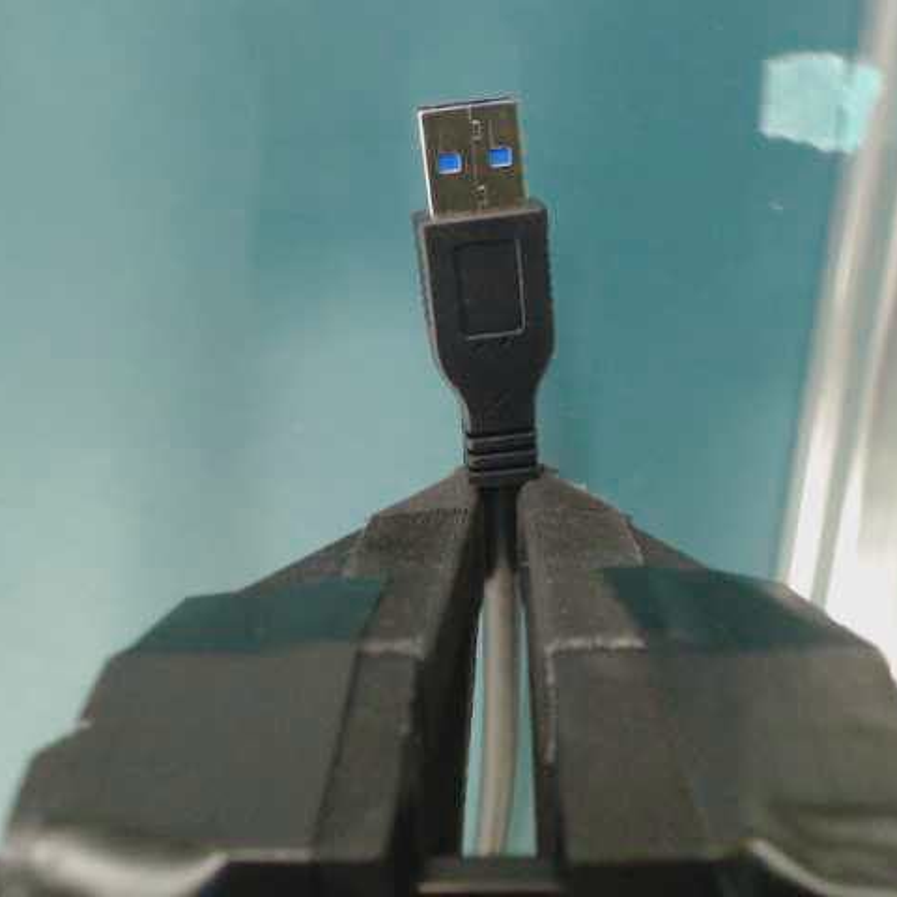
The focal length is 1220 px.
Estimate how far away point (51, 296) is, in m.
0.183
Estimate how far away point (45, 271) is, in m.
0.182
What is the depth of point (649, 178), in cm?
18.2
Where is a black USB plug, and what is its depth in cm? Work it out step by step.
Pixel: (481, 234)
Edge pixels: (466, 102), (511, 483)
Size in the image = √((511 - 466)² + (483 - 102)²) = 384 px
True size ≈ 4.7 cm
Distance = focal length · true size / size in the image = 1220 · 4.7 / 384 = 14.9 cm
